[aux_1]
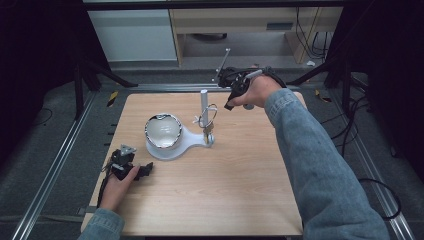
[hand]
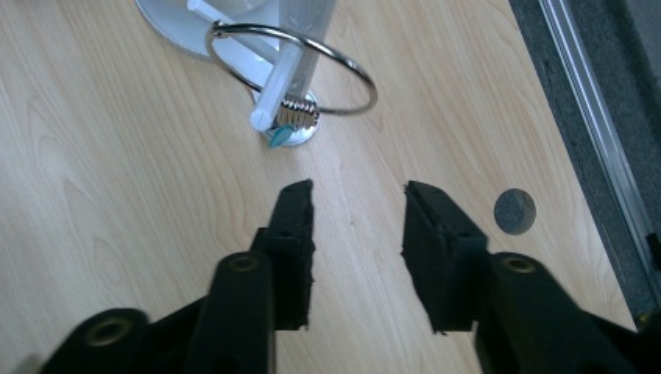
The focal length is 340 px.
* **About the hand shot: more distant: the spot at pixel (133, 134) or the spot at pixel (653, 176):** the spot at pixel (653, 176)
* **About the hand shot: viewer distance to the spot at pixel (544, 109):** 36.9 cm
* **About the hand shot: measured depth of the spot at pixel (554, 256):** 37.0 cm
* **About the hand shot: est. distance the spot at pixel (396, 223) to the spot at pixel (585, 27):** 116.4 cm
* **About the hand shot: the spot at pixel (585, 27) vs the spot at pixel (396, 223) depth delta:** 71.9 cm
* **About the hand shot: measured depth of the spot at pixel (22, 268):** 29.0 cm
